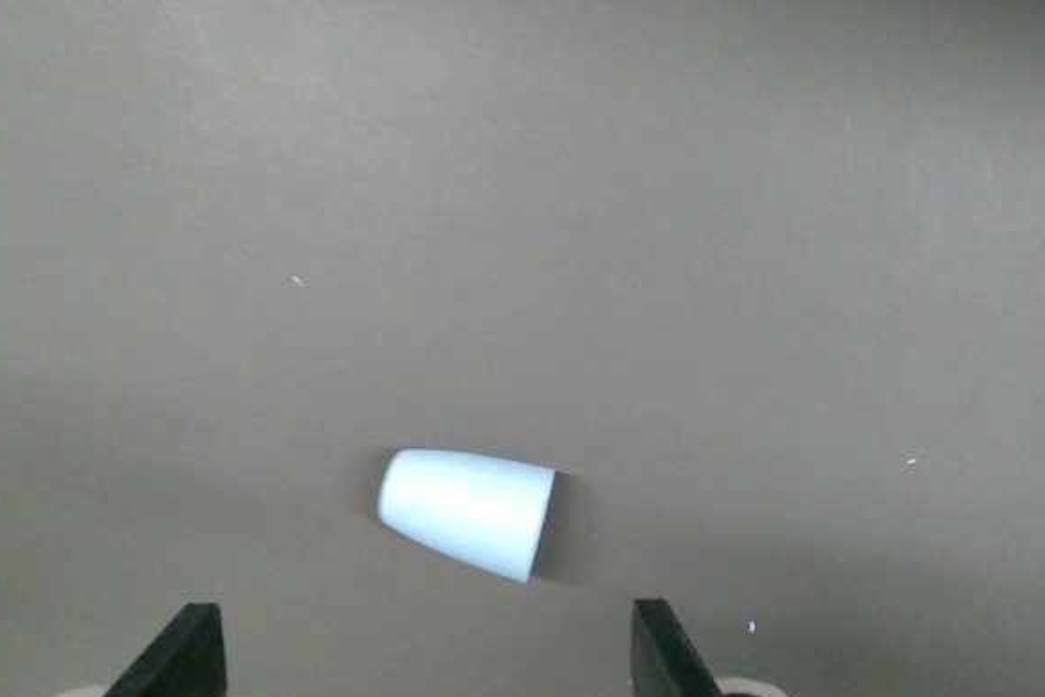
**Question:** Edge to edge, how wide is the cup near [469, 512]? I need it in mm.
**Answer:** 70 mm

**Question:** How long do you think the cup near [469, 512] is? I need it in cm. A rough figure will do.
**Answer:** 11 cm

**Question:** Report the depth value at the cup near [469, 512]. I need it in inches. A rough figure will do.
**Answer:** 17 in

